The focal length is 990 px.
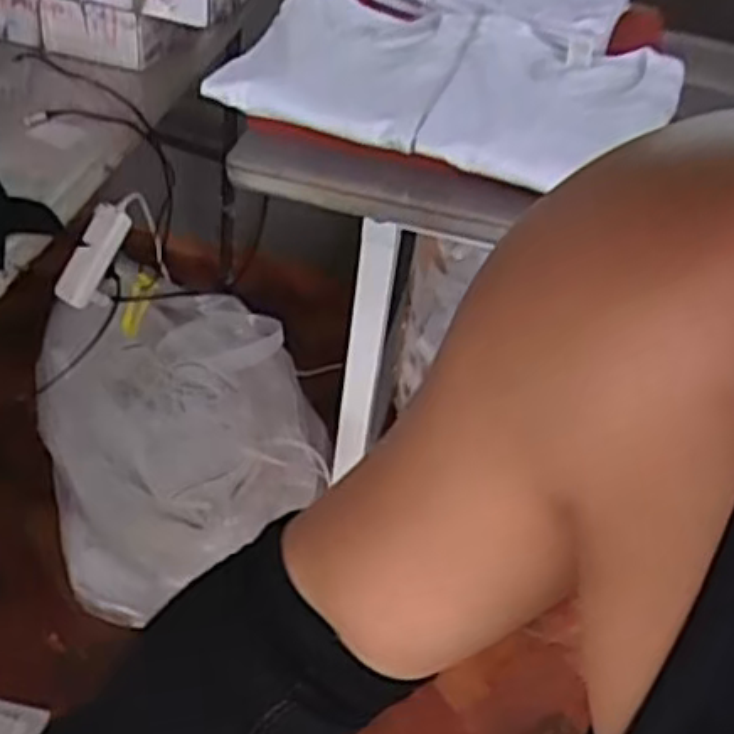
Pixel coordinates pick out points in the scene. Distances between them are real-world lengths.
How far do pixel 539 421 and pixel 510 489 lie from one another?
34mm

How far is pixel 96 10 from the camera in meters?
1.25

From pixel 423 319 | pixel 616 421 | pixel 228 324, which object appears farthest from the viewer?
pixel 423 319

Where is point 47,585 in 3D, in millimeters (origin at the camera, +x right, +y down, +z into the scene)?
(-552, 378, 1713)

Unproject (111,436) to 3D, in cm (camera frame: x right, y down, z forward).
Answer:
(-34.1, 9.4, 132.5)

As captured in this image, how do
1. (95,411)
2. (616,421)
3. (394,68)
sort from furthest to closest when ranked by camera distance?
(95,411) > (394,68) > (616,421)

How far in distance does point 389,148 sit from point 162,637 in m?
0.62

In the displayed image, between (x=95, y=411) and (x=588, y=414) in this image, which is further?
(x=95, y=411)

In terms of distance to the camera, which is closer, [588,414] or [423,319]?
[588,414]

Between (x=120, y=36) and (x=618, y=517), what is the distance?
1187 mm

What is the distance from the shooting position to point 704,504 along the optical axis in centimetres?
23.8

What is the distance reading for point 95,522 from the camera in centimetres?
139.4

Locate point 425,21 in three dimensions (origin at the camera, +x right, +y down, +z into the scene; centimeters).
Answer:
(6.6, -39.0, 112.4)

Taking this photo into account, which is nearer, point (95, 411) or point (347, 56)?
point (347, 56)

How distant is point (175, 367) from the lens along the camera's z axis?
4.727 ft

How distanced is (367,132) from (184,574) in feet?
2.06

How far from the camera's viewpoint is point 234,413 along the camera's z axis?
1395mm

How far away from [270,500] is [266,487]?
19 mm

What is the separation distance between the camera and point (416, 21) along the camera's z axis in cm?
112.6

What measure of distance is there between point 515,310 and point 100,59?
1.16 metres

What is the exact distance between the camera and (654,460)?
246mm

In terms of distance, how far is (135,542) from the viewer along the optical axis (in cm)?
132.5

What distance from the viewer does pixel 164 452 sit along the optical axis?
4.400ft
